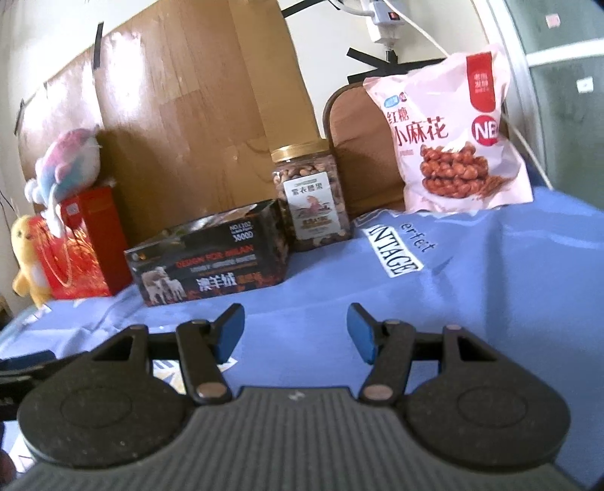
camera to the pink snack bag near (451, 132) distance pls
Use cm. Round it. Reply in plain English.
I'd estimate 31 centimeters.
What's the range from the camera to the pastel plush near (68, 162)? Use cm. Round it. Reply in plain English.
Estimated at 36 centimeters.
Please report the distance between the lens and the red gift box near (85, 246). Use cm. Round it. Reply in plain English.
Looks like 40 centimeters.
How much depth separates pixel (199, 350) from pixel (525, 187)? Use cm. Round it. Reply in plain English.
Approximately 22 centimeters.
